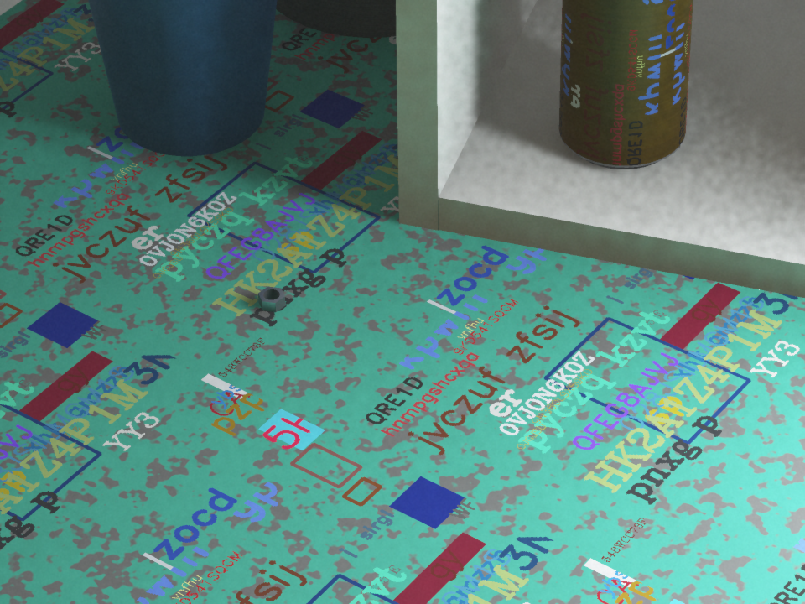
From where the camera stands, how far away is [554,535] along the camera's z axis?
1.179 meters

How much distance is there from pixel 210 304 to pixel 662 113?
20.1cm

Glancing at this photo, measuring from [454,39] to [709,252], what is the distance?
0.440 ft

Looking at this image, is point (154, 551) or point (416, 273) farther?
point (416, 273)

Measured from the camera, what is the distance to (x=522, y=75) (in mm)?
1376

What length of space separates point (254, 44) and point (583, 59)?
142 millimetres

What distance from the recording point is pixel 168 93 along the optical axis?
4.383ft

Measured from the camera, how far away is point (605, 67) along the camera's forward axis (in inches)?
50.71

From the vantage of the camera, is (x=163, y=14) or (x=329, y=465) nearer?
(x=329, y=465)

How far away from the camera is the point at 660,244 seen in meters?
1.290

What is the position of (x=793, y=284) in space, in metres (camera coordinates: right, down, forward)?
(0.157, -0.007, 1.282)

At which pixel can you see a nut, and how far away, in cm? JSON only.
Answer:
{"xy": [272, 295], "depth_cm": 128.6}

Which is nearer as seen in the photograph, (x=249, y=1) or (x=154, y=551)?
(x=154, y=551)

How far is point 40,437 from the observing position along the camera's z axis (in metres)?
1.224

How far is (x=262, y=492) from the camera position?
1.199 m

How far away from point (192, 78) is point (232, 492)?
212mm

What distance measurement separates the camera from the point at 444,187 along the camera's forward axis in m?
1.315

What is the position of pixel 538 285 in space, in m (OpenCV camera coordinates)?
(0.055, -0.007, 1.292)
